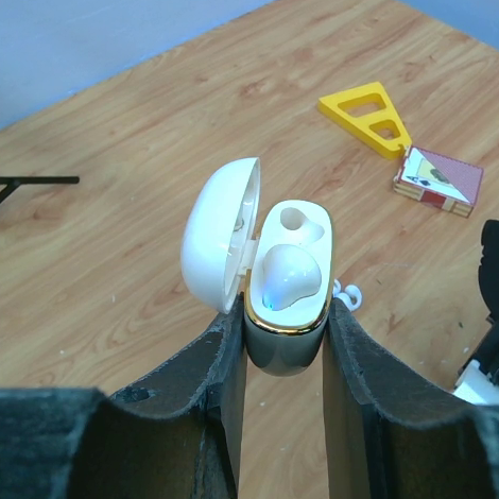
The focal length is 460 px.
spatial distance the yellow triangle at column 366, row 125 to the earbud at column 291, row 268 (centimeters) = 50.1
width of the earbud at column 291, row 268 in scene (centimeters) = 1.4
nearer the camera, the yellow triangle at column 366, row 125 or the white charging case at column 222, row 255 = white charging case
